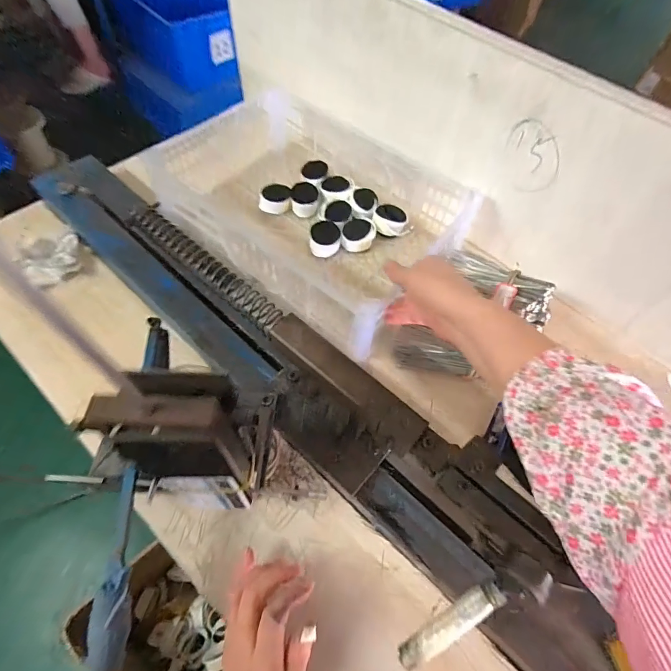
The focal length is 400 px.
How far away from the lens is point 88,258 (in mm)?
574

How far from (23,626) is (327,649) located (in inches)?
39.61

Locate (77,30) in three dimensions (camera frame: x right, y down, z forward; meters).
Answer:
(-1.035, -1.225, 1.589)

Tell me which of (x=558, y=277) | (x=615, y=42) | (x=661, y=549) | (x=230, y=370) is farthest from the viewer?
(x=615, y=42)

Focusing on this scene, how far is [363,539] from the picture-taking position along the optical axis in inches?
16.65

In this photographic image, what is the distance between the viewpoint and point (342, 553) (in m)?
0.415

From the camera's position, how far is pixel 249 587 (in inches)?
13.49

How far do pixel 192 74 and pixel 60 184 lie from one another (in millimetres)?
1293

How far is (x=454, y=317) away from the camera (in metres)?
0.350

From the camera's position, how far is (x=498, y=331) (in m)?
0.325

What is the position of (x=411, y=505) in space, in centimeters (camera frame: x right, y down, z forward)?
(7.7, 17.3, 40.4)

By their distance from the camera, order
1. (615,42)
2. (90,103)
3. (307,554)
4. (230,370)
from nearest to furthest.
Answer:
(307,554) < (230,370) < (90,103) < (615,42)

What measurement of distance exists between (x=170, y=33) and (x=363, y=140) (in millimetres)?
1275

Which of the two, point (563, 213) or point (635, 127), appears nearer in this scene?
point (635, 127)

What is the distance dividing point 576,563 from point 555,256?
1.465 ft

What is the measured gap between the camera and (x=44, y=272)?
1.793 ft

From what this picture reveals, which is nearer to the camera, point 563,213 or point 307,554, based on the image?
point 307,554

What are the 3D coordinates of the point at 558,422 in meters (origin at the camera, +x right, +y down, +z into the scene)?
(0.153, 0.060, 0.272)

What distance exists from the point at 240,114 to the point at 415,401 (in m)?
0.556

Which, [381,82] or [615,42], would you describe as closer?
[381,82]

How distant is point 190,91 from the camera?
160.6 centimetres

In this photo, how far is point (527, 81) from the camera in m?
0.440

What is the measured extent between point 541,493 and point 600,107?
0.410 m
